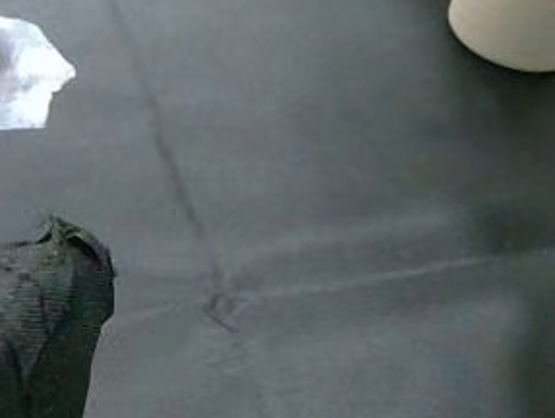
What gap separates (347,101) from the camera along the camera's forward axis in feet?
0.83

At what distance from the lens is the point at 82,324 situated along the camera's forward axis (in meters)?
0.09

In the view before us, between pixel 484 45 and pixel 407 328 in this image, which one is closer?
pixel 407 328

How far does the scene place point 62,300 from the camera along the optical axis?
0.09 metres

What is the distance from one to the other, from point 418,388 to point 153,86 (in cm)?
12.5

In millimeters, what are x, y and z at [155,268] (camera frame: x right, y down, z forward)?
(-32, 15, 200)

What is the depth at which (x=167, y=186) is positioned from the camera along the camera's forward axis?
8.64 inches

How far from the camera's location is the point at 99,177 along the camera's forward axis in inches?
8.61

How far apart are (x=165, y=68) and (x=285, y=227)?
2.94 inches

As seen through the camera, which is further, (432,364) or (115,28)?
(115,28)

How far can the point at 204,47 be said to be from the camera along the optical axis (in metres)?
0.26

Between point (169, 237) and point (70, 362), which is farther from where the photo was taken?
point (169, 237)

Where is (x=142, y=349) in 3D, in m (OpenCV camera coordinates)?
(-0.032, 0.033, 0.184)

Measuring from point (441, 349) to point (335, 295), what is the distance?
1.19 inches

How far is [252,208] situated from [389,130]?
0.06 m

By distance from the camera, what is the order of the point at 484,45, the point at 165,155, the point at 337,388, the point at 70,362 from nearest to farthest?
the point at 70,362 → the point at 337,388 → the point at 165,155 → the point at 484,45

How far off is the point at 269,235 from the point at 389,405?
0.186ft

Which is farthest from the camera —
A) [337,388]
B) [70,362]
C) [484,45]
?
[484,45]

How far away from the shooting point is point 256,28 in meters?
0.27

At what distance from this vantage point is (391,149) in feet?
0.79

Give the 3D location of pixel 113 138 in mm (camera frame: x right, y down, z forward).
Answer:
(-49, -21, 229)

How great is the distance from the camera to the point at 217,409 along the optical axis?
0.582 feet

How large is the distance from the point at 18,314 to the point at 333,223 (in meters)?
0.15
